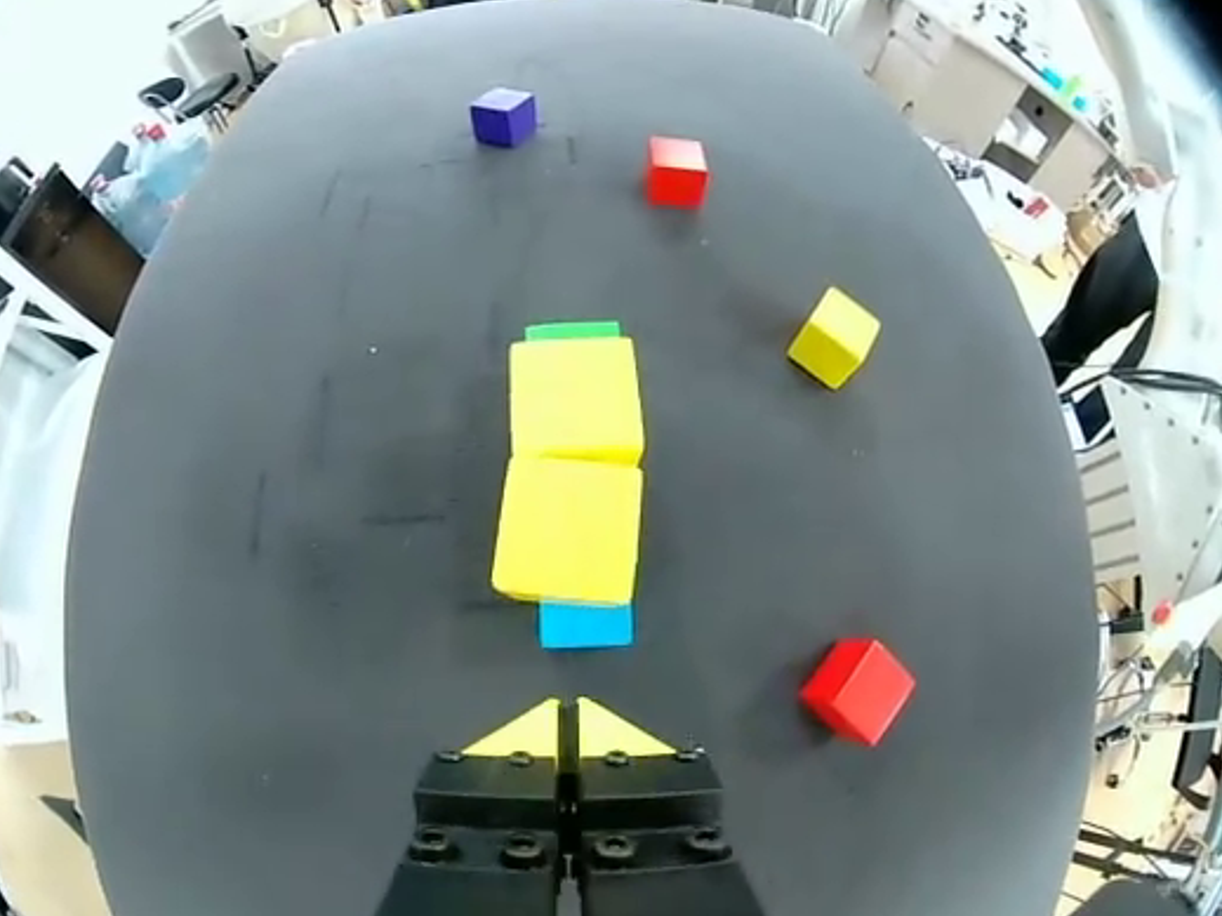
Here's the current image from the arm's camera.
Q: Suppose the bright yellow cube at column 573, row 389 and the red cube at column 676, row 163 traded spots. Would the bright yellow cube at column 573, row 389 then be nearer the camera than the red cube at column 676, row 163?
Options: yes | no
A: no
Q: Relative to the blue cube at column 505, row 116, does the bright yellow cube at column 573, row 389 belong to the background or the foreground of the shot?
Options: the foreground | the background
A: the foreground
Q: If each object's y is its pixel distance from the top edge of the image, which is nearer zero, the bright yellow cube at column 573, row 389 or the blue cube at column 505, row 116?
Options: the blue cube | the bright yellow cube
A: the blue cube
